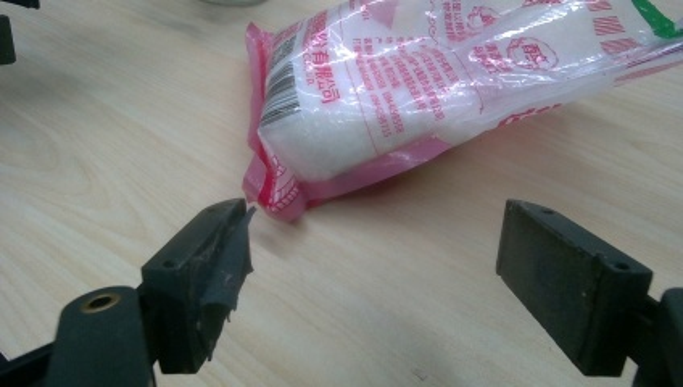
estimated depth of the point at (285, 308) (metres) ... 0.14
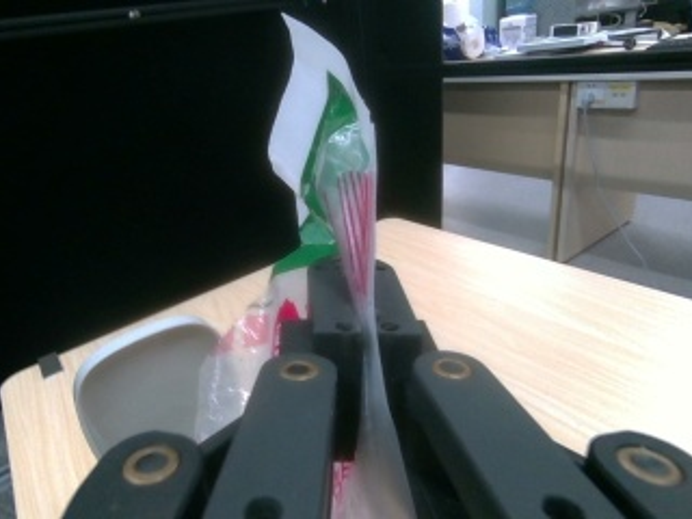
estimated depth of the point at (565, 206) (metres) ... 1.74
